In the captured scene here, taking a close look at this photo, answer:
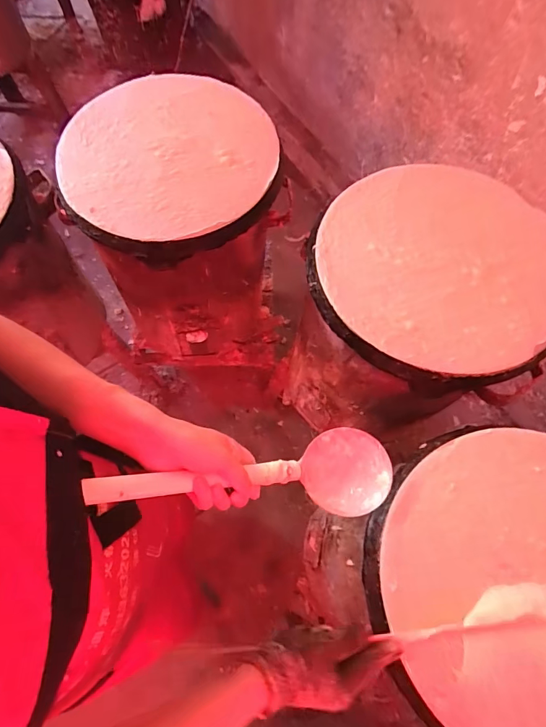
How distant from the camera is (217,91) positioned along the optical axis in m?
0.766

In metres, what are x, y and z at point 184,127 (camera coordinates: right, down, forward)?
(-0.165, -0.418, 0.727)

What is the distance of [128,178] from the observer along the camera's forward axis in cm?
66.8

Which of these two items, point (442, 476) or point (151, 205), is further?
point (151, 205)

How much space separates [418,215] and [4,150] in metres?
0.717

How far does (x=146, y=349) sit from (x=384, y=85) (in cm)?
107.7

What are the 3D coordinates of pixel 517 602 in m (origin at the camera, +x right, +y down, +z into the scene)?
(0.261, 0.263, 0.457)

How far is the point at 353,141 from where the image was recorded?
151.3cm

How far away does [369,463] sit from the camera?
46.3 centimetres

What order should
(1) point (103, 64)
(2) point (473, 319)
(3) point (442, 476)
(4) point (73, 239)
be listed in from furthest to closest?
(1) point (103, 64)
(4) point (73, 239)
(2) point (473, 319)
(3) point (442, 476)

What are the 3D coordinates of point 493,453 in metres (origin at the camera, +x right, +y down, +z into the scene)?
(0.275, 0.118, 0.546)

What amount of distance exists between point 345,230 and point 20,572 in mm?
625

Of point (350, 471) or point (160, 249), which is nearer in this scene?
point (350, 471)

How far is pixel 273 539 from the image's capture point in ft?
4.100

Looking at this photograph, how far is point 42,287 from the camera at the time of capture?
77.5cm

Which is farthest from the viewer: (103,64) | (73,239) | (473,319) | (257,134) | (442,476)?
(103,64)

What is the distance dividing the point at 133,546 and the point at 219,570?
886 mm

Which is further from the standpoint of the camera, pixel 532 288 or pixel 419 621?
pixel 532 288

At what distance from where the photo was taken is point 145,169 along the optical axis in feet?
2.240

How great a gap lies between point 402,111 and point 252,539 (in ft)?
4.508

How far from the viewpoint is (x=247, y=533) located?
1.262m

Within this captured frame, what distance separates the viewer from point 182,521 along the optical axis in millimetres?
628

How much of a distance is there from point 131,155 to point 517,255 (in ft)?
2.113
